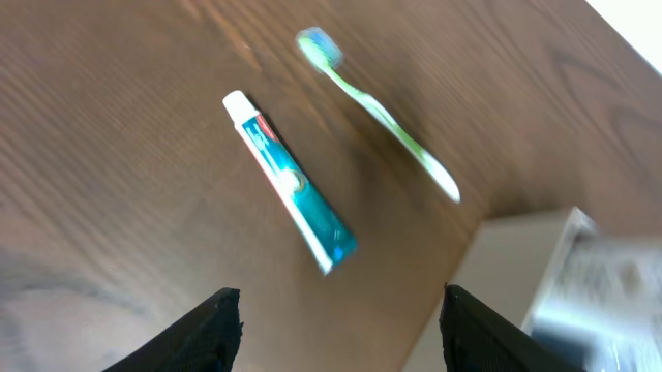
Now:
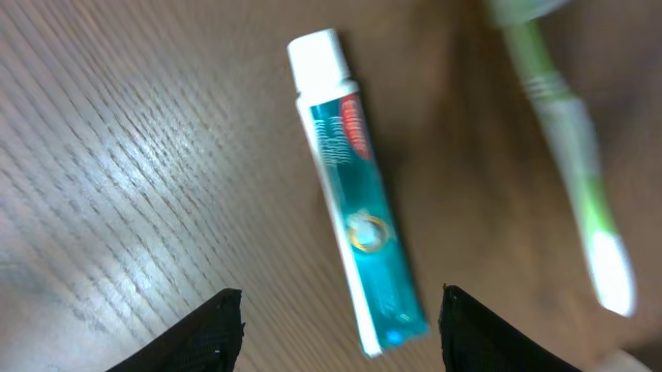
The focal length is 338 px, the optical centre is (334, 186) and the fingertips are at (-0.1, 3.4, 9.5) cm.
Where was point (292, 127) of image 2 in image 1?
[236, 144]
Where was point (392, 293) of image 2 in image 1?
[323, 218]
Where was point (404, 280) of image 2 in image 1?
[325, 206]
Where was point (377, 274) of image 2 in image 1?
[308, 206]
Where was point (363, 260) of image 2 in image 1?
[297, 199]
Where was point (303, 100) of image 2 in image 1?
[237, 124]
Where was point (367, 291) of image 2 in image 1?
[308, 220]
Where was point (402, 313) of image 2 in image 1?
[335, 232]
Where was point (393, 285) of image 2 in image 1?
[320, 211]
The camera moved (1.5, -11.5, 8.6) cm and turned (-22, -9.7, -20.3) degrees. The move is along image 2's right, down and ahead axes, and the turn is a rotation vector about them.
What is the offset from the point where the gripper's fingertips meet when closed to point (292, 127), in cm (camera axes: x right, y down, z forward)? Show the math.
Same point in image 1: (236, 144)
Lens distortion: small
With the camera's turn undone = (236, 144) rotated by (22, 9.7, 20.3) degrees = (333, -22)
Shift in y = -22 - 127 = -149 px
Pixels from centre = -22 - 186 = -208 px
Depth = (focal length × move down - pixels from centre × move ahead) / shift = (338 × (-11.5) - (-208) × 8.6) / (-149) = (-3887 - (-1788.8)) / (-149) = -2098.2 / (-149) = 14.1 cm
Right of the camera = (x - centre x) × depth / focal length = (292 - 334) × 14.1 / 338 = -1.8 cm
Down from the camera = (y - centre y) × depth / focal length = (127 - 186) × 14.1 / 338 = -2.5 cm
Offset = (right, down, depth) - fingertips = (-1.8, -2.5, 14.1) - (-0.1, 3.4, 9.5) = (-1.7, -5.9, 4.6) cm
If I closed now, would that point be between the fingertips? no
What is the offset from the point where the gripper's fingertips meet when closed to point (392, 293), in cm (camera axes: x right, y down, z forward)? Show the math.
Same point in image 1: (323, 218)
Lens distortion: small
With the camera's turn undone = (323, 218) rotated by (22, 9.7, 20.3) degrees = (394, 92)
Shift in y = 92 - 293 = -201 px
Pixels from centre = 92 - 186 = -94 px
Depth = (focal length × move down - pixels from centre × move ahead) / shift = (338 × (-11.5) - (-94) × 8.6) / (-201) = (-3887 - (-808.4)) / (-201) = -3078.6 / (-201) = 15.3 cm
Right of the camera = (x - centre x) × depth / focal length = (392 - 334) × 15.3 / 338 = 2.6 cm
Down from the camera = (y - centre y) × depth / focal length = (293 - 186) × 15.3 / 338 = 4.8 cm
Offset = (right, down, depth) - fingertips = (2.6, 4.8, 15.3) - (-0.1, 3.4, 9.5) = (2.7, 1.4, 5.8) cm
If I closed now, would that point be between the fingertips? no
